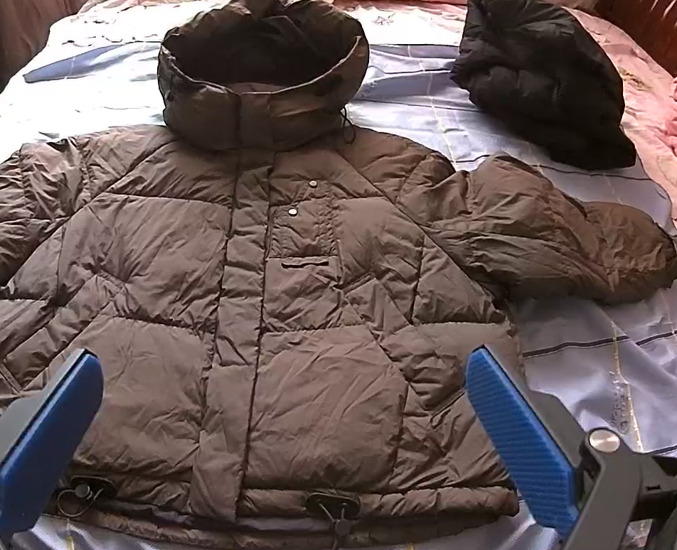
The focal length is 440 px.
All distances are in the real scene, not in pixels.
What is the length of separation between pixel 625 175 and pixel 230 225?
0.801 meters

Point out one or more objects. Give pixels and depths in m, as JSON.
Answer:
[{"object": "folded black jacket", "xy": [542, 82], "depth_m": 0.706}]

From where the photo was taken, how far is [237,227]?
0.556 meters

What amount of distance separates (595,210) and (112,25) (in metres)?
1.291

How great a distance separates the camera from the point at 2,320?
1.291 feet

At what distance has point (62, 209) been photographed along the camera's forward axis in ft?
1.702

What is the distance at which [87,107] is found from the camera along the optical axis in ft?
2.411

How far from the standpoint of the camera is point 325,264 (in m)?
0.537

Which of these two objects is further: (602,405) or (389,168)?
(389,168)

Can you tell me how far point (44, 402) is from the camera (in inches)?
3.38

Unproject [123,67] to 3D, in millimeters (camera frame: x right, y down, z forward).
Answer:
(-491, -471, 839)

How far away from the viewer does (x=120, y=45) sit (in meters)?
0.890

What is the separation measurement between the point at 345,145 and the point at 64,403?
2.078 feet

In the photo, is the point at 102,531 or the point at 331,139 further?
the point at 331,139

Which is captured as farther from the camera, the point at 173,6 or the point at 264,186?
the point at 173,6

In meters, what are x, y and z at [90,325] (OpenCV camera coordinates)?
(-0.280, 0.064, 0.443)

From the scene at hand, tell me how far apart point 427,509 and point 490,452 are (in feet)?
0.281

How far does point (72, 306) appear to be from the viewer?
0.451 m
